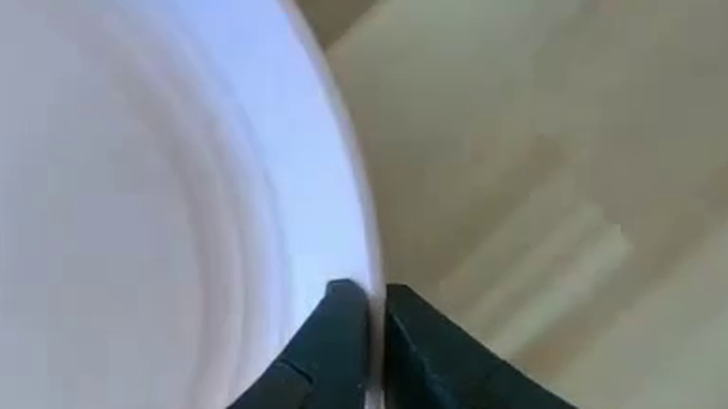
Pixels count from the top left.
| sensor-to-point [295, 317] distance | 122 mm |
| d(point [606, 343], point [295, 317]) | 91 mm |
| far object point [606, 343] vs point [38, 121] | Point [606, 343] |
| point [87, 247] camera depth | 128 mm |
